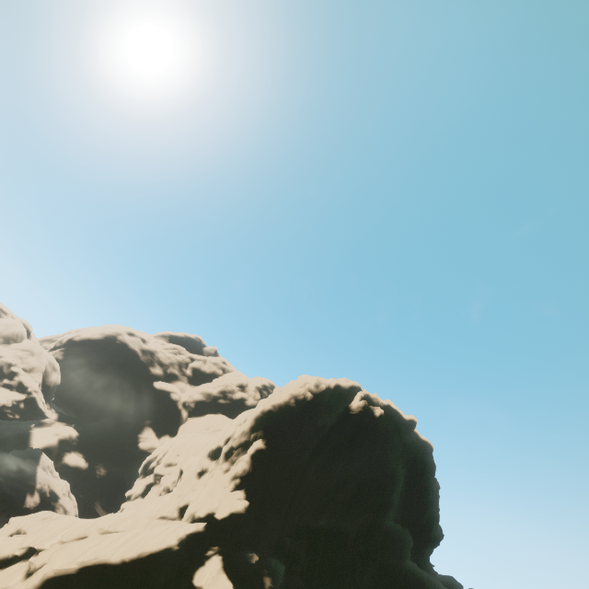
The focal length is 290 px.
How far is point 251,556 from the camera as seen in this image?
26.1m

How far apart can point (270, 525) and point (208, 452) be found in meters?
12.4

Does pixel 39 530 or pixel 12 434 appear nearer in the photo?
pixel 39 530

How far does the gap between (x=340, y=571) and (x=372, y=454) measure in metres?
11.8

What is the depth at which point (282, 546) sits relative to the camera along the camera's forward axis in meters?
29.9

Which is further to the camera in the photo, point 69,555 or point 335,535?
point 335,535

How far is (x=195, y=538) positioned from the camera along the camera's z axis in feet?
86.3

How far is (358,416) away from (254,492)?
47.3 ft

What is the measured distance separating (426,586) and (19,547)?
41.6 m

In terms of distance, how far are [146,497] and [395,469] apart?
35999mm

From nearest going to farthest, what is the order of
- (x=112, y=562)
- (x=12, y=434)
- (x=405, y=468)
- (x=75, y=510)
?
(x=112, y=562) → (x=405, y=468) → (x=75, y=510) → (x=12, y=434)

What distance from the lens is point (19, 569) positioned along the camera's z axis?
78.0 ft

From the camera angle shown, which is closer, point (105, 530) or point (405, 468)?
point (105, 530)

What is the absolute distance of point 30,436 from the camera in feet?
256

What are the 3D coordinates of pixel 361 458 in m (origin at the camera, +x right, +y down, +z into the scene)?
(7.91, 19.47, 34.91)

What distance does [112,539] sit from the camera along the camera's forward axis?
24438mm

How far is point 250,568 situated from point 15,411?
5944 cm

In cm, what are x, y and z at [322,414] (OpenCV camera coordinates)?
(361, 1545, 3788)

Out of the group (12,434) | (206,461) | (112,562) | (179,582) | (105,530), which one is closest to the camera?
(112,562)

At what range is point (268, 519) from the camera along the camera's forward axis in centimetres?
3022

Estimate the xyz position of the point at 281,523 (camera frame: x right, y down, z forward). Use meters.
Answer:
(-1.47, 25.14, 32.38)

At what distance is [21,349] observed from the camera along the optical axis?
71.4 metres

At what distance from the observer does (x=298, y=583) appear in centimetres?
2817
